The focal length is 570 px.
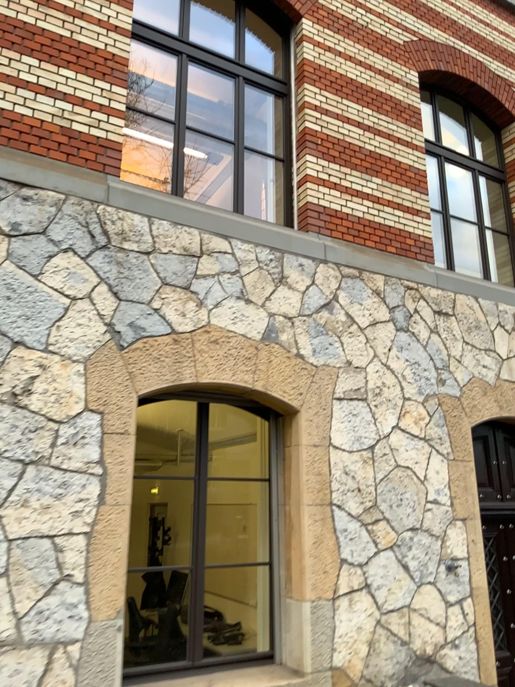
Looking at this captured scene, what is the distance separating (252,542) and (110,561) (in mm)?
1715

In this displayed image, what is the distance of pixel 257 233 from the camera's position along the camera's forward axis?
4.69 metres

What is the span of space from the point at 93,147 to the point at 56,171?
1.36ft

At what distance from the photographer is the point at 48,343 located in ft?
11.8

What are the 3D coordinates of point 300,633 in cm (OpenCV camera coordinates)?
(31, 209, 399)

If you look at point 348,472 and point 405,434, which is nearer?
point 348,472

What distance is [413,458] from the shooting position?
4.88 meters

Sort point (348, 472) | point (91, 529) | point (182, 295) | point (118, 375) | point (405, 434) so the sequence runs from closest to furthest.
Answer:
point (91, 529)
point (118, 375)
point (182, 295)
point (348, 472)
point (405, 434)

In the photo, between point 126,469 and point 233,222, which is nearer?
point 126,469

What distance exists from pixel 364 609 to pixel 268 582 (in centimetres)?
80

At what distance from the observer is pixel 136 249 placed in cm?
407

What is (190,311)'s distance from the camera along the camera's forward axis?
4.22m

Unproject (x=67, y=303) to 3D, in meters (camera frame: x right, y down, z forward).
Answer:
(-1.24, -0.22, 3.73)

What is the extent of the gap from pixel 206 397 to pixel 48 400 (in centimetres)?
118

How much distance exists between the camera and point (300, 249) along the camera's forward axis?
4848 millimetres

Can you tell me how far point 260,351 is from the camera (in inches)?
173

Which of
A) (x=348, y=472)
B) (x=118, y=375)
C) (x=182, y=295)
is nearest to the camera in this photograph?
(x=118, y=375)

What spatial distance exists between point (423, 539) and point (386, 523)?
0.42m

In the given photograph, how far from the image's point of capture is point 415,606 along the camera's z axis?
14.8 feet

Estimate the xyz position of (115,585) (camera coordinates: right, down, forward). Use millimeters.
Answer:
(-855, 1507, 3443)

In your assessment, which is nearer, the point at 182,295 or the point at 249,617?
the point at 182,295

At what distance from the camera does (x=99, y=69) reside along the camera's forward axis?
4.43m

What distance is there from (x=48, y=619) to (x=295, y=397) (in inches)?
87.3
